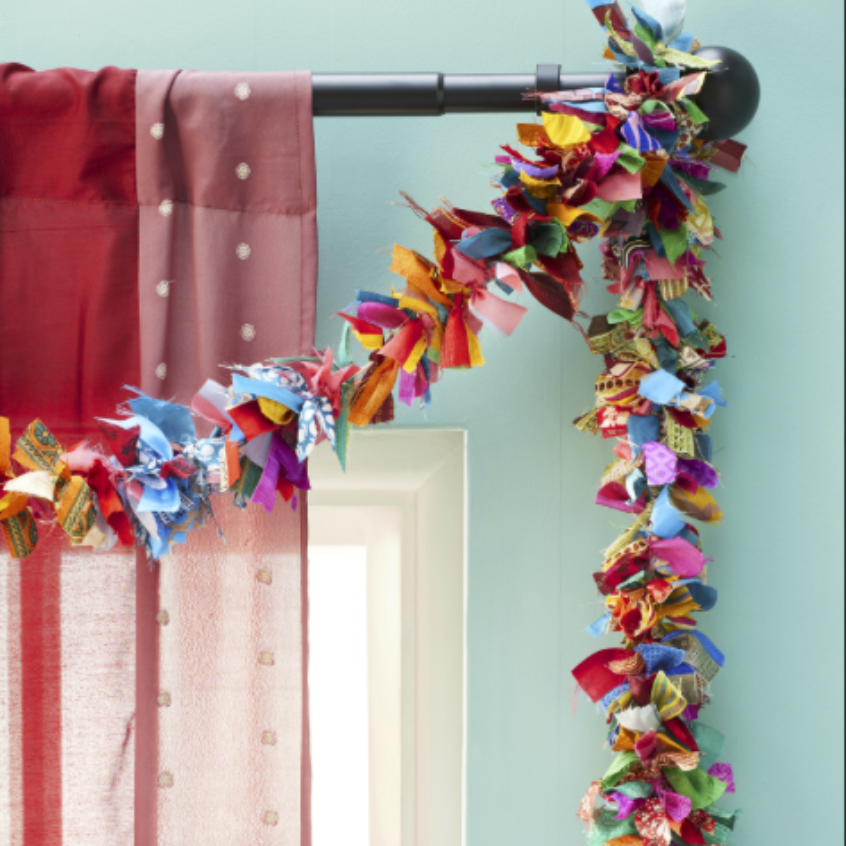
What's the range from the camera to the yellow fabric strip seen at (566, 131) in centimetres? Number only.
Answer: 78.5
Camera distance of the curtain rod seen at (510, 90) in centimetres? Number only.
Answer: 85.6
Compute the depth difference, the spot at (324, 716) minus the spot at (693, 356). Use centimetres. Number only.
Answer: 19.9
